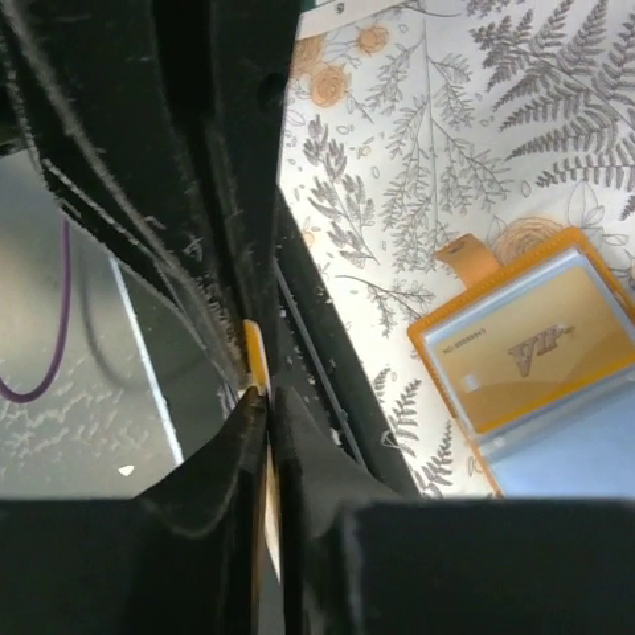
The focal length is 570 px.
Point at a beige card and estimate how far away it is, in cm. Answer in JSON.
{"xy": [548, 344], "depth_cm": 28.4}
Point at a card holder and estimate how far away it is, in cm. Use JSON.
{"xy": [586, 422], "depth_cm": 27.2}
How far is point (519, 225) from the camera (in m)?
0.307
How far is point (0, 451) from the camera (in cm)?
53.6
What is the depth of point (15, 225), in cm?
55.1
